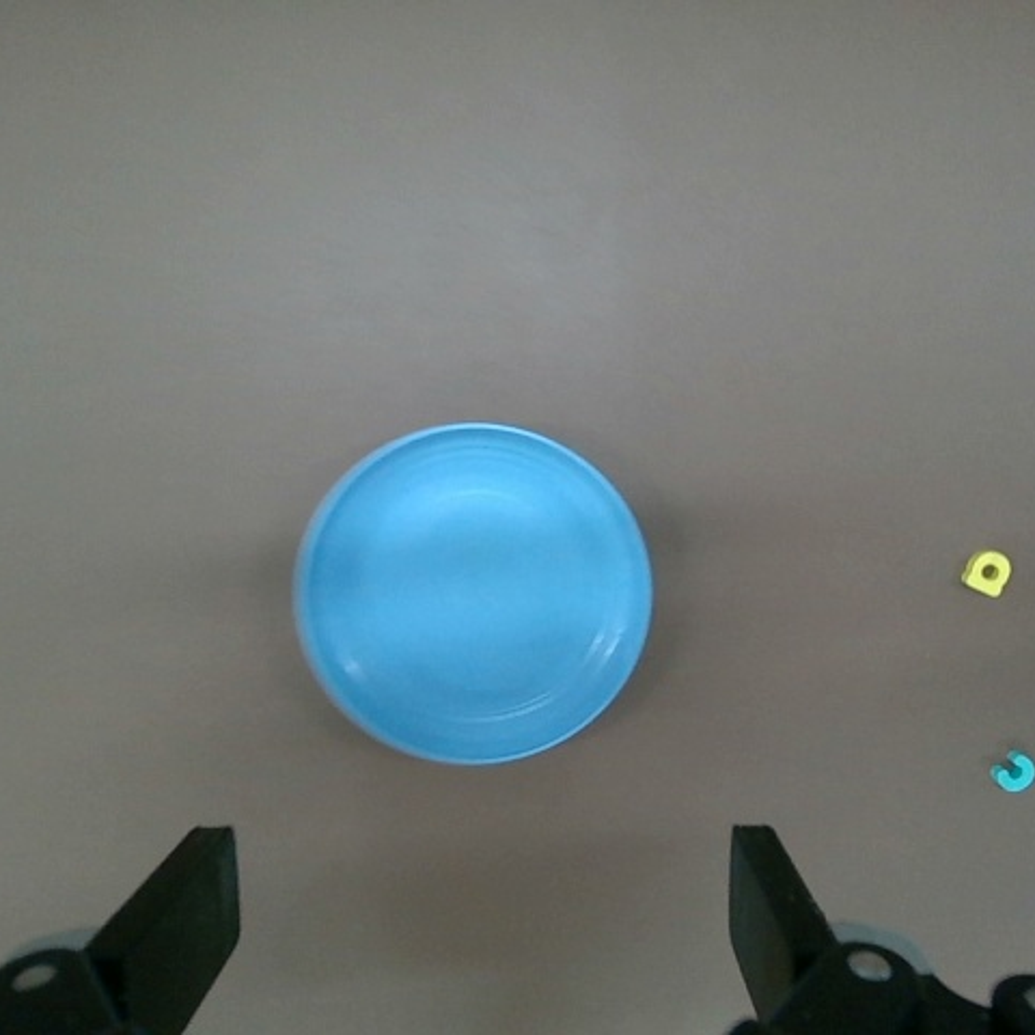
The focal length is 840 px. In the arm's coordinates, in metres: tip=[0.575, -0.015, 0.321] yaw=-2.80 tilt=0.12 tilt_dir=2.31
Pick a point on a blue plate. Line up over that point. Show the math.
Blue plate: at (473, 576)
Going straight down, the gripper lands at: (494, 523)
Error right in the picture ≈ -0.013 m
Error up in the picture ≈ -0.031 m
Picture right, in the arm's axes = (cos(yaw), sin(yaw)) = (cos(-2.80), sin(-2.80)) = (-0.942, -0.335)
Picture up, in the arm's axes = (-sin(yaw), cos(yaw)) = (0.335, -0.942)
Move = error right · picture right + error up · picture up = -0.013 · (-0.942, -0.335) + (-0.031) · (0.335, -0.942) = (0.002, 0.034) m
Target = tip + move = (0.575, -0.015) + (0.002, 0.034) = (0.577, 0.019) m
Distance to move = √(0.002² + 0.034²) = 0.034 m
Lined up to begin with (within 0.02 m)? 0.034 ≥ 0.02, so no
